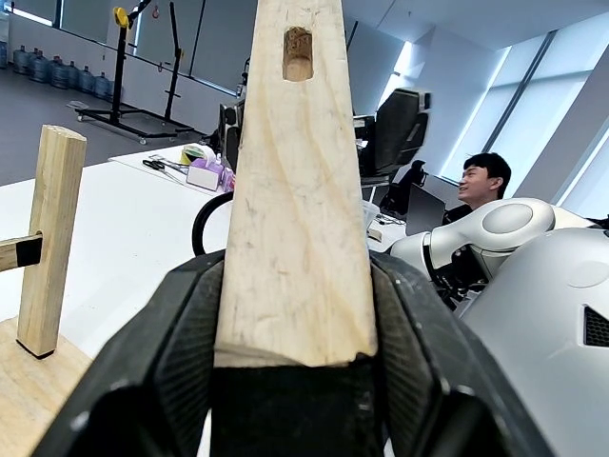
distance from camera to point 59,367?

~0.292 metres

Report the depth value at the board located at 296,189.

~0.086 metres

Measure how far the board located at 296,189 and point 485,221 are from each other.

~0.286 metres

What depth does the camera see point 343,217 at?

~0.081 metres

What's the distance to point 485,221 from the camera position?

~0.300 metres

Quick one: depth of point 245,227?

~0.081 metres

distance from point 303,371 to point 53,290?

~0.327 metres

